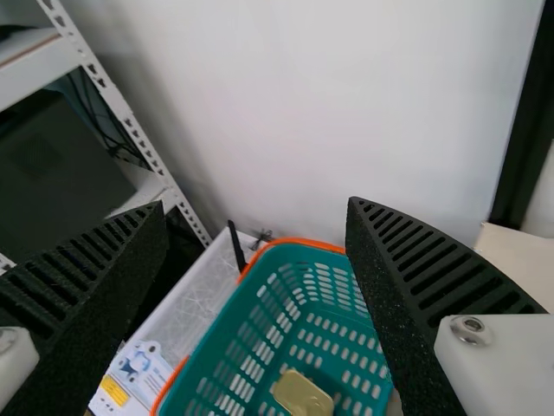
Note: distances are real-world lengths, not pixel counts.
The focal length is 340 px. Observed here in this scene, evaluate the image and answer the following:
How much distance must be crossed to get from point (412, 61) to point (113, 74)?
0.819m

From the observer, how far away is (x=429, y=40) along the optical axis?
40.2 centimetres

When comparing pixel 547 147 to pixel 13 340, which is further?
pixel 547 147

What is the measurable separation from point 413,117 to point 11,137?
2.607 feet

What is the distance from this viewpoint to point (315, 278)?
632 mm

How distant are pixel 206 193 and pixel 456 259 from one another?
107.5cm

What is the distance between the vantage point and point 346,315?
2.166 feet

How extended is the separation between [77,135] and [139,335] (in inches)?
20.17

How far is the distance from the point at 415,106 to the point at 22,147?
2.599 feet

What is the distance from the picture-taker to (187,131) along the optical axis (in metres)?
0.907

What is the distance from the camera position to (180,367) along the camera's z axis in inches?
18.38

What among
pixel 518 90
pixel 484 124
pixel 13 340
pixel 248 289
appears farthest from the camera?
pixel 248 289

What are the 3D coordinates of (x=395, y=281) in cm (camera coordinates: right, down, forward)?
(3.1, 2.1, 8.8)

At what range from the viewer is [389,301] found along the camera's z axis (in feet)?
0.306

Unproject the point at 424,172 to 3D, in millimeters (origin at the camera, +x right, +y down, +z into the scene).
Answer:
(237, -49, 540)

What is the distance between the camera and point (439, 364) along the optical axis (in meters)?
0.068

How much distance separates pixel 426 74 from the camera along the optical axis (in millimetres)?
432

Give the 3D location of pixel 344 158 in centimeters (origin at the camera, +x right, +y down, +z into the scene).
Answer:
(12.6, -8.2, 62.6)

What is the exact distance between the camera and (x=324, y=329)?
66.1cm

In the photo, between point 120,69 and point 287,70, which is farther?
point 120,69

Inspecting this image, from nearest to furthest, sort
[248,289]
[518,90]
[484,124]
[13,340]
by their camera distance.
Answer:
[13,340]
[518,90]
[484,124]
[248,289]

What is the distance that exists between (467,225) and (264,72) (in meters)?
0.437

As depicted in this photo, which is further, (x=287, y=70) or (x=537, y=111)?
(x=287, y=70)
